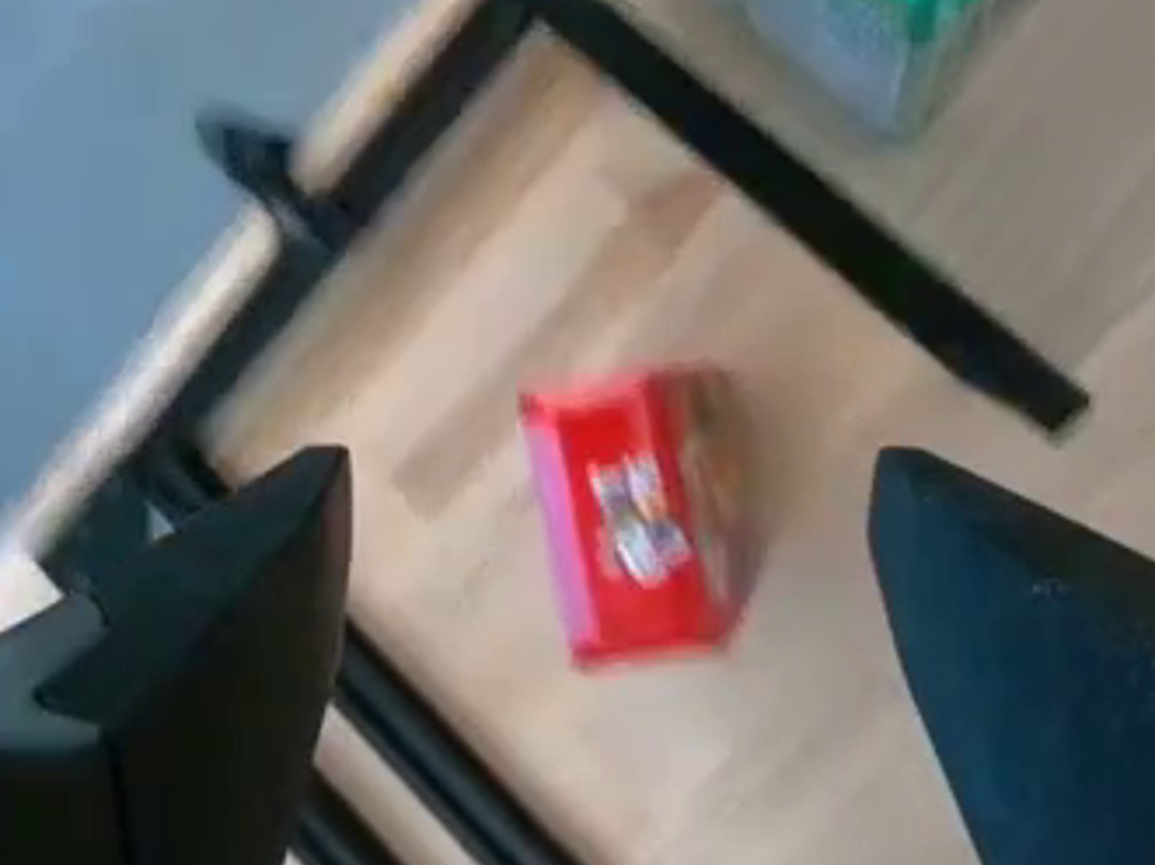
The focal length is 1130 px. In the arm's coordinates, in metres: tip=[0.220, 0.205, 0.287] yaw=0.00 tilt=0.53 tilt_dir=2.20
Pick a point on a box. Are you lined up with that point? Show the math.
Box: pixel (629, 441)
Going straight down, the gripper lands at: (840, 417)
Offset right in the picture: about -0.043 m
Offset up in the picture: about -0.003 m
Picture right, in the arm's axes = (cos(yaw), sin(yaw)) = (cos(0.00), sin(0.00)) = (1.000, 0.000)
Picture up, in the arm's axes = (-sin(yaw), cos(yaw)) = (0.000, 1.000)
Move = offset right * picture right + offset up * picture up = -0.043 * (1.000, 0.000) + (-0.003) * (0.000, 1.000) = (-0.043, -0.003) m
Goal = tip + move = (0.220, 0.205) + (-0.043, -0.003) = (0.177, 0.202) m
Length of the move = sqrt((-0.043)^2 + (-0.003)^2) = 0.043 m
Lined up (within 0.02 m)? 0.043 >= 0.02, so no
